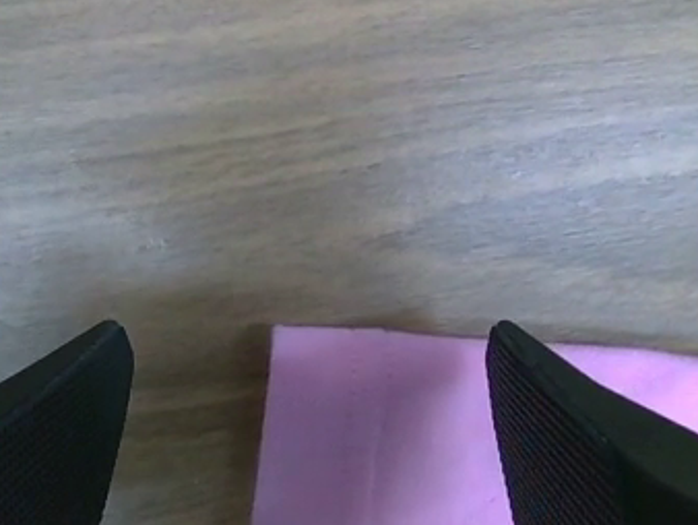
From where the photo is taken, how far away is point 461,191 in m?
0.17

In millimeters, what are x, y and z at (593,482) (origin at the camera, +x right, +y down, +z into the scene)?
(27, 24, 90)

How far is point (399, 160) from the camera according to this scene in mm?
170

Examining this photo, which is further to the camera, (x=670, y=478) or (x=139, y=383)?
(x=139, y=383)

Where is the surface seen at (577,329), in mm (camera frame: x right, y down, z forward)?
(50, 15, 178)

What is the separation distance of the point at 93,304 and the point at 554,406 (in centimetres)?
9.7

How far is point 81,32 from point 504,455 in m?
0.11

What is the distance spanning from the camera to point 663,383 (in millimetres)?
171

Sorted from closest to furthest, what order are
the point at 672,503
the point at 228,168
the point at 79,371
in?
the point at 672,503 → the point at 79,371 → the point at 228,168

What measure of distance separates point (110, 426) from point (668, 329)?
121 mm

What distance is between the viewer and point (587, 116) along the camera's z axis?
175mm

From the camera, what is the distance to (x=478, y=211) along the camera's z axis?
173 millimetres

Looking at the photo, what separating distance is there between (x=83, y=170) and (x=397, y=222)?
6.5 centimetres

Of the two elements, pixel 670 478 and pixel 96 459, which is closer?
pixel 670 478

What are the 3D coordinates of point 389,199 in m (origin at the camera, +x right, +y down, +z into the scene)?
(0.008, -0.013, 0.170)

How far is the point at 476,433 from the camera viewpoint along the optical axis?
17.3 centimetres

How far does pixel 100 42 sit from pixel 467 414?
0.11 m

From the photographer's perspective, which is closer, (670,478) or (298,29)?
(670,478)

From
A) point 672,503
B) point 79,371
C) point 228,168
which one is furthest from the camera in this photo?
point 228,168

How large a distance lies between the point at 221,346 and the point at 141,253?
2.5 cm

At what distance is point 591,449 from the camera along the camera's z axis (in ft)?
0.30

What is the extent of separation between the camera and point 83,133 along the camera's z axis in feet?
0.52

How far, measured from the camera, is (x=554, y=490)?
4.17 inches
